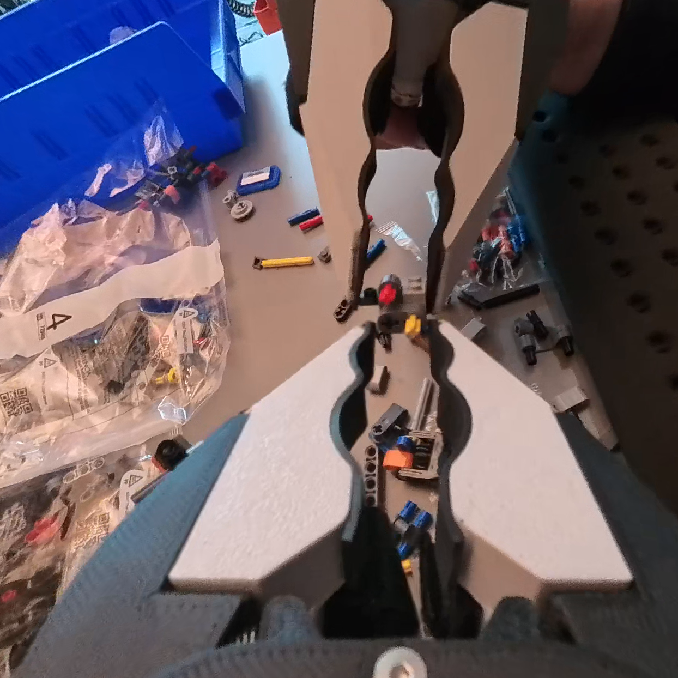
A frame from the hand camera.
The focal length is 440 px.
Comparing pixel (4, 458) with pixel (491, 120), the nearer to the camera is pixel (491, 120).
Comparing pixel (168, 251) with pixel (345, 203), the nearer to the camera is pixel (345, 203).
Comparing pixel (55, 533) with pixel (523, 510), the nearer to the camera is pixel (523, 510).
Pixel (222, 72) sits 39.6 cm from the camera.
The direct distance between pixel (55, 533) and pixel (523, 510) works out to 27.5 cm.
